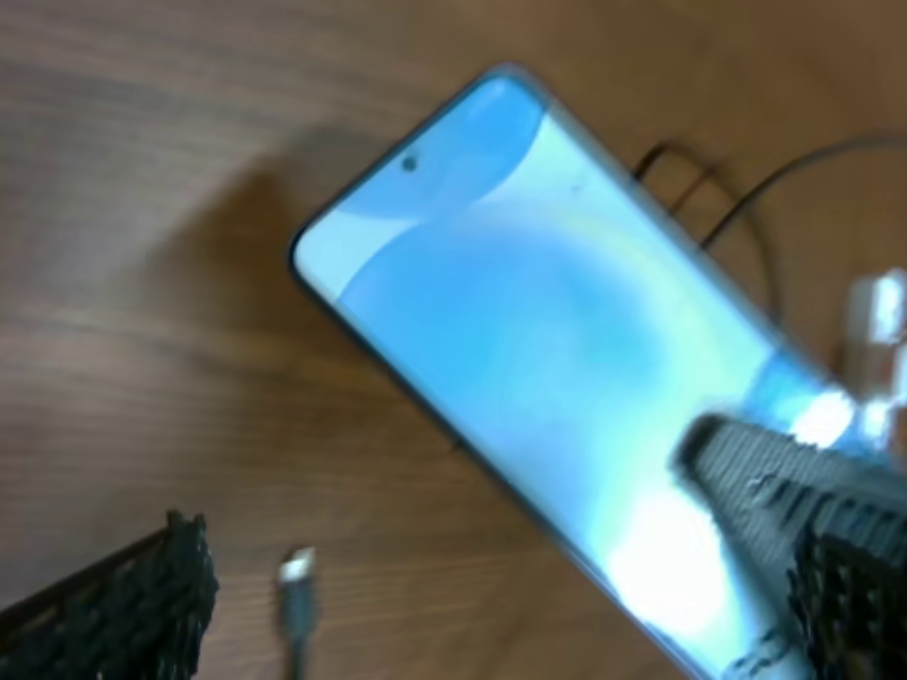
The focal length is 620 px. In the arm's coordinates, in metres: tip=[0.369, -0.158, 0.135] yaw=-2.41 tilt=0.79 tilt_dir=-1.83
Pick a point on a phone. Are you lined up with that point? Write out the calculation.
Phone: at (505, 271)
Where the gripper would land, going straight down: (225, 419)
Offset right in the picture: about 0.033 m
Offset up in the picture: about 0.047 m
Picture right, in the arm's axes = (cos(yaw), sin(yaw)) = (cos(-2.41), sin(-2.41)) = (-0.744, -0.668)
Picture up, in the arm's axes = (-sin(yaw), cos(yaw)) = (0.668, -0.744)
Move = offset right * picture right + offset up * picture up = 0.033 * (-0.744, -0.668) + 0.047 * (0.668, -0.744) = (0.007, -0.057) m
Target = tip + move = (0.369, -0.158) + (0.007, -0.057) = (0.376, -0.215) m
Length of the move = sqrt(0.007^2 + (-0.057)^2) = 0.057 m
Lined up (within 0.02 m)? 0.057 >= 0.02, so no
